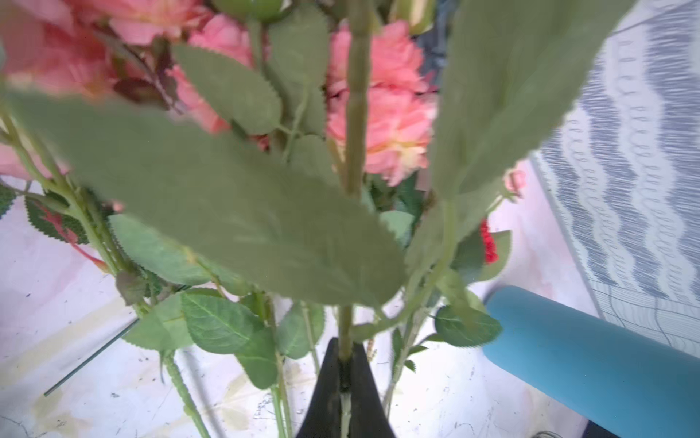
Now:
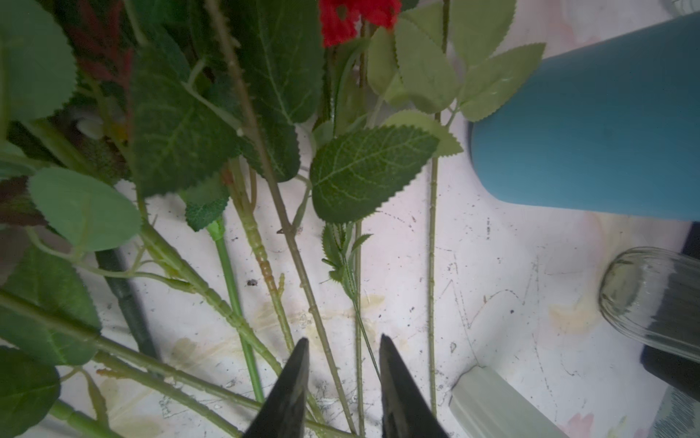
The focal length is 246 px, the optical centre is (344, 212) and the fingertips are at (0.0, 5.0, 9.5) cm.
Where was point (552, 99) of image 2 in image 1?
[537, 321]
